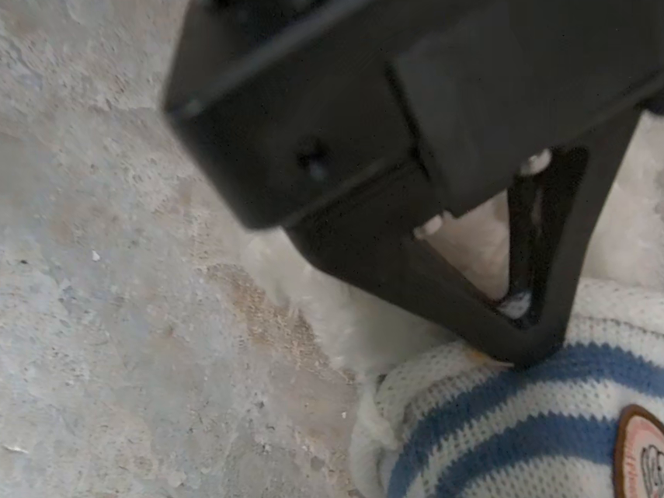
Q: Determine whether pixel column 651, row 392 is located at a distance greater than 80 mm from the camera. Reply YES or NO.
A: YES
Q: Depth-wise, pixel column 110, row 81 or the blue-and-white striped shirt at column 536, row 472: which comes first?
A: Looks like the blue-and-white striped shirt at column 536, row 472.
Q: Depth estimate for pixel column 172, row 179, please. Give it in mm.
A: Its depth is about 204 mm.
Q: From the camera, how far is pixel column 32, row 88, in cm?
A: Close to 20.3 cm.
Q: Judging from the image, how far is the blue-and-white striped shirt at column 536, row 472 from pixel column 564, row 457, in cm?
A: Somewhere around 0.7 cm.
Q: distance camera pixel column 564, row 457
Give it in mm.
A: About 106 mm from the camera.
